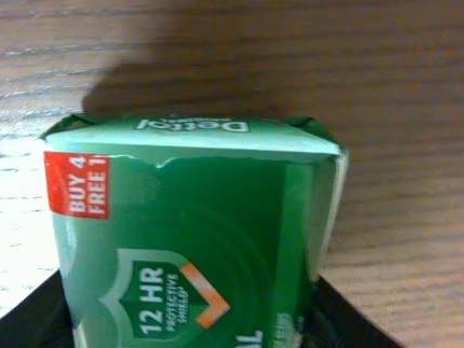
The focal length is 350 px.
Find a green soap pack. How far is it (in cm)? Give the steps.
Position in the image: (194, 198)
Edge pixels: (55, 231), (331, 231)
Span in pixels = 331 - 55 = 276 px
Real span ≈ 4.9 cm
Depth = focal length × real span / span in pixels = 350 × 4.9 / 276 = 6.2 cm
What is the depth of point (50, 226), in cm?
9.3
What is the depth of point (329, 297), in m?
0.068
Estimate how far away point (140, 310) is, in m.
0.065
